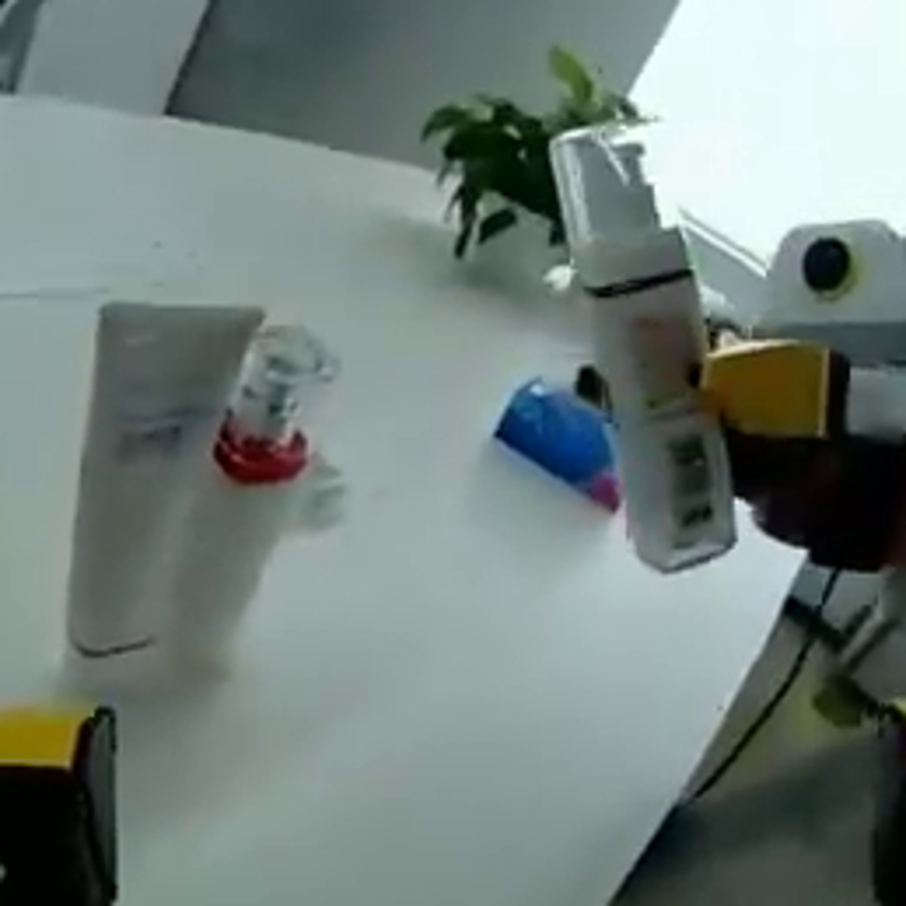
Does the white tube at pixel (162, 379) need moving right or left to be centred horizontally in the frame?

right

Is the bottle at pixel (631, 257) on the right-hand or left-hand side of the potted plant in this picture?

right

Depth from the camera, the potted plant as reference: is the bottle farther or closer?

closer

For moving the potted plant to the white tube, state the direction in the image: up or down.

down

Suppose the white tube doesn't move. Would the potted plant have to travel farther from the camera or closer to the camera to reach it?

closer

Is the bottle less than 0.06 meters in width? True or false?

true

